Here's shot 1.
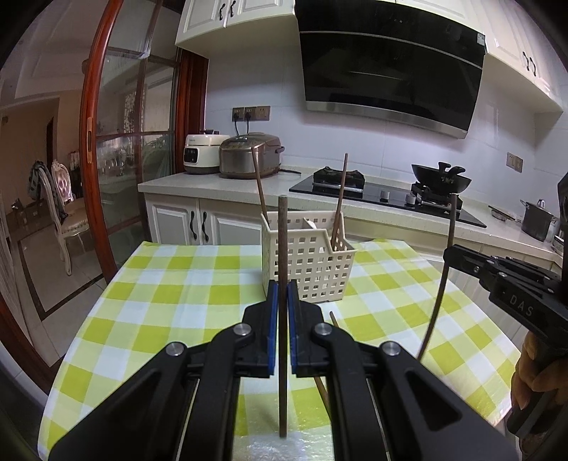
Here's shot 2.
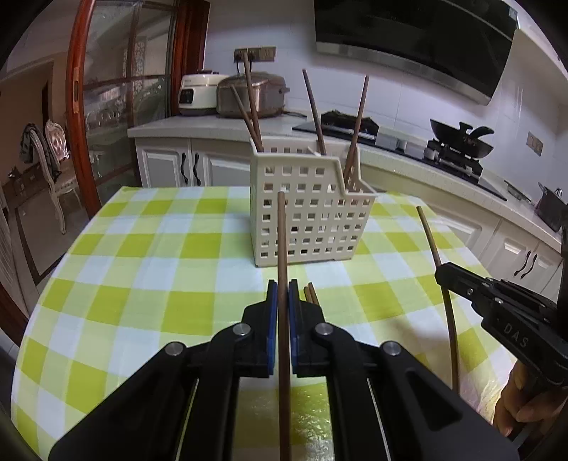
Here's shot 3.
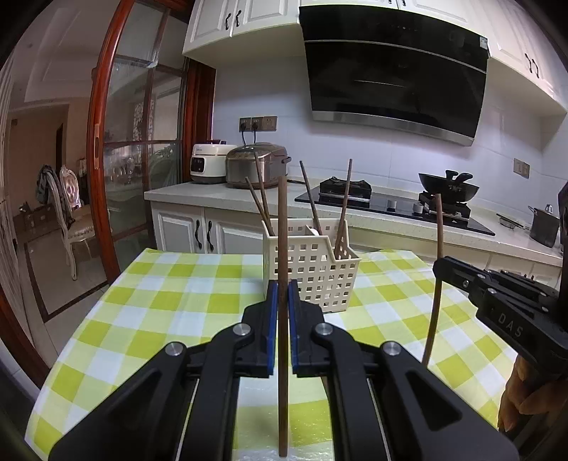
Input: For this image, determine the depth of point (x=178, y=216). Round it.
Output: Approximately 37 inches.
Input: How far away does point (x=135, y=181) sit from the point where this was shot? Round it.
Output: Maybe 40 inches.
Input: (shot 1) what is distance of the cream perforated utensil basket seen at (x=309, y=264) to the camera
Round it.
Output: It's roughly 13 inches from the lens.
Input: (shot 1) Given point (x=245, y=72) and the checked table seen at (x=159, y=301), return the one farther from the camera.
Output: Point (x=245, y=72).
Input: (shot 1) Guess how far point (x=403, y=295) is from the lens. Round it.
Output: 16 inches, roughly.
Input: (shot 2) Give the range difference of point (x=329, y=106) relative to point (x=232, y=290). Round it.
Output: 29 inches, approximately.
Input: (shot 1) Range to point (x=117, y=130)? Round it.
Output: Approximately 32 inches.
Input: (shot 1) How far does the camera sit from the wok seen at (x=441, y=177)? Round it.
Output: Around 27 inches.
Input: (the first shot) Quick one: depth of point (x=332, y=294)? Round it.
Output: 15 inches or so.
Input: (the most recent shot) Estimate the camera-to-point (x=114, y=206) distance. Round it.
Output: Somewhere near 36 inches.
